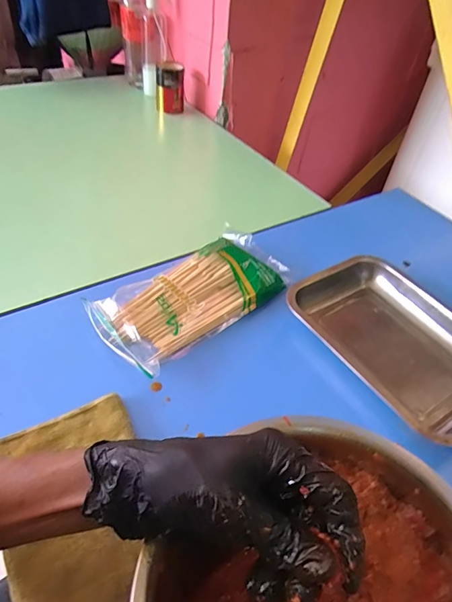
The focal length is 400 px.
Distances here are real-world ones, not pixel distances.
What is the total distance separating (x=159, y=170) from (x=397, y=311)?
98.4cm

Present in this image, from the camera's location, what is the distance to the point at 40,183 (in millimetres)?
1418

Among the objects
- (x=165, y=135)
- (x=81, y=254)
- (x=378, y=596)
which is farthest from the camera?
(x=81, y=254)

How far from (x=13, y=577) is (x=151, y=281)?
0.33m

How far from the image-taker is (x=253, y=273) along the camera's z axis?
1.826 ft

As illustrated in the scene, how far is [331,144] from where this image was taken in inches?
49.27

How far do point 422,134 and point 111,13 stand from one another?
0.88 meters

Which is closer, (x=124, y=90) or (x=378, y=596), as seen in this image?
(x=378, y=596)

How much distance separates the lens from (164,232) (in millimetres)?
1619

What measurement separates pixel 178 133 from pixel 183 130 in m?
0.03

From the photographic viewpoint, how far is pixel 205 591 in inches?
11.14

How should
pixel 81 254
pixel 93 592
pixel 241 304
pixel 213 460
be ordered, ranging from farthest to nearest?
pixel 81 254
pixel 241 304
pixel 93 592
pixel 213 460

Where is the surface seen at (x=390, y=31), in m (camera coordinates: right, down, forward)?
(0.425, -0.697, 1.043)

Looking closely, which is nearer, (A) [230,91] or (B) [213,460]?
(B) [213,460]

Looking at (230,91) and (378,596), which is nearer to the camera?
(378,596)

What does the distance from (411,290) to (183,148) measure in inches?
32.95

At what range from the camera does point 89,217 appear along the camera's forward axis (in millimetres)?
1601

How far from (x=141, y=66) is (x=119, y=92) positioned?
0.11 m

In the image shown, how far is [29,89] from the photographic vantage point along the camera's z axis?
1113 millimetres

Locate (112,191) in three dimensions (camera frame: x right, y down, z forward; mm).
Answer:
(-422, -410, 1502)

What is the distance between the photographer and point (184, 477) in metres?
0.22

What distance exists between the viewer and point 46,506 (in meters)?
0.25

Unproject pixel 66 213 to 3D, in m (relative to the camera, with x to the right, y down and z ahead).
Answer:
(-0.615, -0.337, 1.559)
